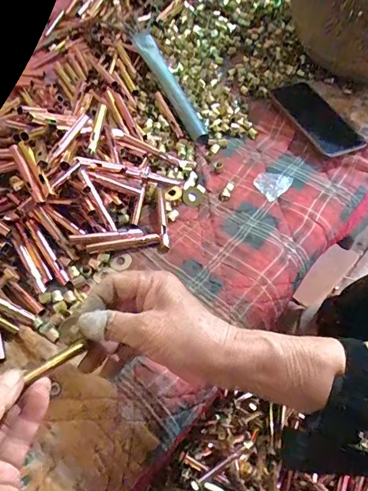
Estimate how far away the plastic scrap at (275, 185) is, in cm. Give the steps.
Endpoints: (268, 201), (292, 178)
Real size ≈ 4.5 cm
Size in the image = √((292 − 268)² + (201 − 178)²) = 33 px
Focal length ≈ 390 px
Distance = focal length × real size ÷ size in the image = 390 × 4.5 ÷ 33 = 53.2 cm
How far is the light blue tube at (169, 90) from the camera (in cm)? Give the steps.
Endpoints: (137, 32), (200, 138)
Real size ≈ 18.4 cm
Size in the image = √((200 − 137)² + (138 − 32)²) = 123 px
Distance = focal length × real size ÷ size in the image = 390 × 18.4 ÷ 123 = 58.3 cm
